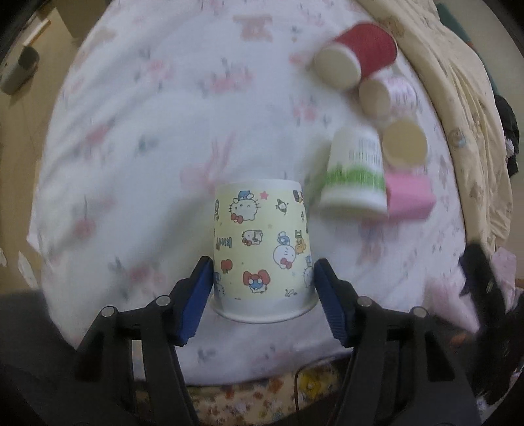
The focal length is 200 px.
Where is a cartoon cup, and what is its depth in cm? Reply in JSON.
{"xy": [262, 243], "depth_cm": 9.5}
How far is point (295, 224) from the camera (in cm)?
10.3
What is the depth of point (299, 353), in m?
0.18
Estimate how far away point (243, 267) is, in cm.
9.4
